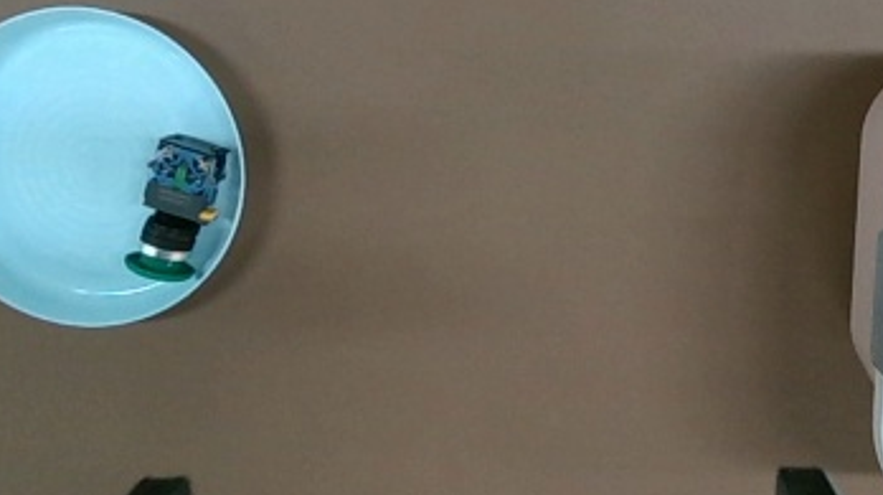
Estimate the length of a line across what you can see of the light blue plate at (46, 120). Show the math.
Actual size: about 18.4 cm
Edges: (81, 8), (81, 326)
Apparent size = 326 - 8 = 318 px
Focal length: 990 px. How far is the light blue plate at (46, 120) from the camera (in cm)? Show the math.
Depth = focal length * actual size / apparent size = 990 * 18.4 / 318 = 57.3 cm
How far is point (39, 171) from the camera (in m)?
0.57
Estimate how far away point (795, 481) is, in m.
0.14
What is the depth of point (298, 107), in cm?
56.9
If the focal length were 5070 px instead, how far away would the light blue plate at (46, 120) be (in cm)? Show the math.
Depth = focal length * actual size / apparent size = 5070 * 18.4 / 318 = 293.4 cm
